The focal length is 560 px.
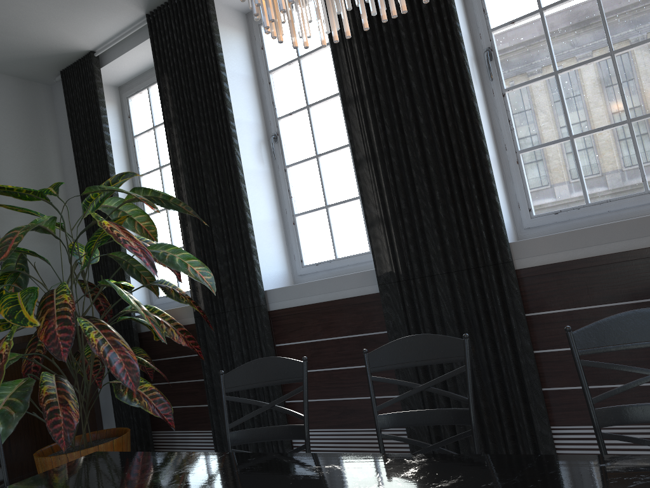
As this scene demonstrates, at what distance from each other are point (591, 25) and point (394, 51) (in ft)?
3.22

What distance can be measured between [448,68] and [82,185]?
315 cm

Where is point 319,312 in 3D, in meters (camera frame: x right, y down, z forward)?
(-0.03, 0.54, 3.33)

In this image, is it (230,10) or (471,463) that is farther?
(230,10)

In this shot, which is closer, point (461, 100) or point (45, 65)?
point (461, 100)

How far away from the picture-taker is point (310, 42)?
378cm

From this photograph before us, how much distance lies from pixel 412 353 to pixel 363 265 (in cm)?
165

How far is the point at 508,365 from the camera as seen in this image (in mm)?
2652

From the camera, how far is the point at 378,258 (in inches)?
119

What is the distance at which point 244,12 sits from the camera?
13.3 feet

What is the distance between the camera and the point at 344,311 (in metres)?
3.23

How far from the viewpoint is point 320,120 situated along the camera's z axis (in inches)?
147

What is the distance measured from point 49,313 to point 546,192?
264 centimetres

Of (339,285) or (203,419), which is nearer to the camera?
(339,285)

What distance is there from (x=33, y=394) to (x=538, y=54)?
13.4 feet

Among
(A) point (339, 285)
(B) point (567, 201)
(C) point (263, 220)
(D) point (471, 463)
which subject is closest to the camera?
(D) point (471, 463)

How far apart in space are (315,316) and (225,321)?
0.66 m

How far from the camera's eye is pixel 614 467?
116cm

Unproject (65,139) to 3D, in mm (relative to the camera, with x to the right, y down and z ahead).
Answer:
(-2211, -698, 4797)

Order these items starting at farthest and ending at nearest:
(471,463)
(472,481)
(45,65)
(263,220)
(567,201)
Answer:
(45,65)
(263,220)
(567,201)
(471,463)
(472,481)

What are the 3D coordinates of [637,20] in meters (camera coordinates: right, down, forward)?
(1.50, -0.96, 2.69)

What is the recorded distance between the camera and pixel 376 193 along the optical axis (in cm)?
303

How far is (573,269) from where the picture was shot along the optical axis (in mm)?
2536
